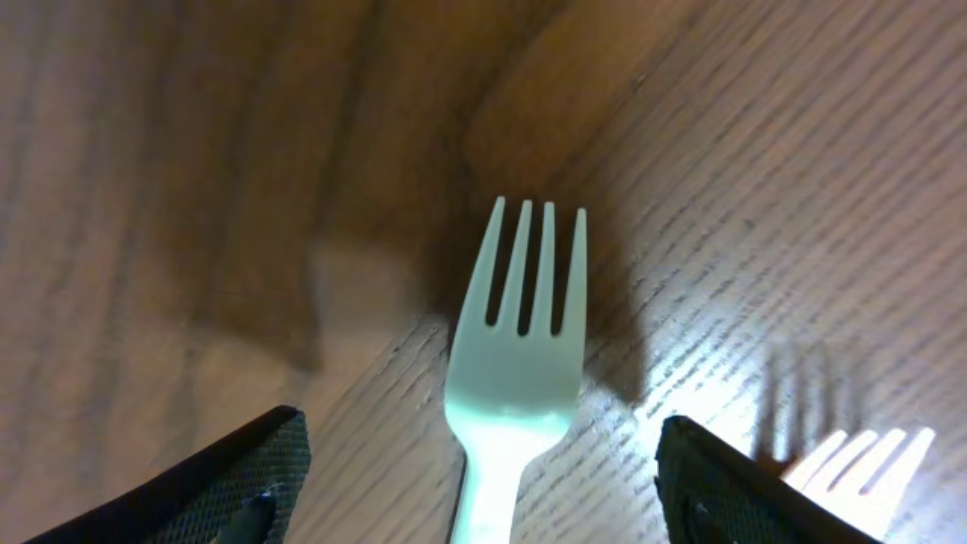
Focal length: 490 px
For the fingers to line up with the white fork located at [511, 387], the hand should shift 0.006 m to the right.
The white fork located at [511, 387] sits 0.093 m from the camera.
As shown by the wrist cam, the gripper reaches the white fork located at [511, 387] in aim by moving up.
